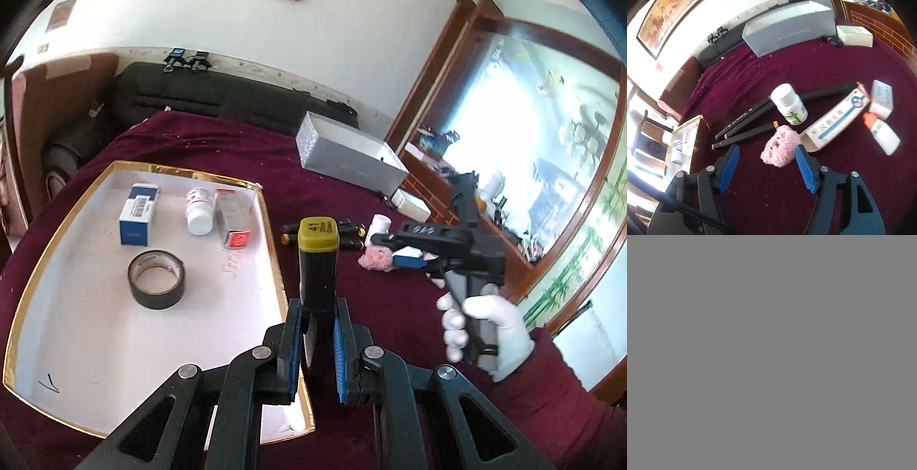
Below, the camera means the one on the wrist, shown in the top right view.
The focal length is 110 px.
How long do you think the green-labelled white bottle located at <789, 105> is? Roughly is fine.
Around 6 centimetres.
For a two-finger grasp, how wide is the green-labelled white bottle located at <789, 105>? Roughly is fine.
Around 3 centimetres.
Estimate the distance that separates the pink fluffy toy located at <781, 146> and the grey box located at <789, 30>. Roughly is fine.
Around 31 centimetres.
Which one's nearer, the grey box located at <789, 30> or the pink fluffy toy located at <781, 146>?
The pink fluffy toy.
